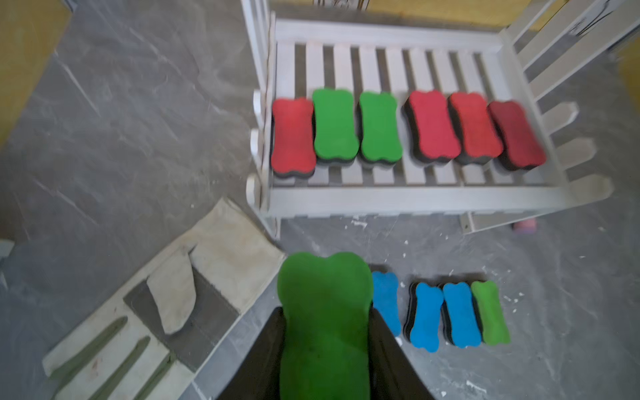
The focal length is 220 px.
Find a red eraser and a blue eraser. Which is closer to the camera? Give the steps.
Red eraser: at (294, 153), depth ≈ 18.7 cm
Blue eraser: at (463, 329), depth ≈ 28.2 cm
Depths: 18.7 < 28.2
Closer to the camera: red eraser
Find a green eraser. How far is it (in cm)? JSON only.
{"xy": [496, 335], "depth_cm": 28.1}
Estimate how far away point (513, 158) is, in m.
0.209
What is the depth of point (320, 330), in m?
0.083
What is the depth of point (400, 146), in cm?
20.2
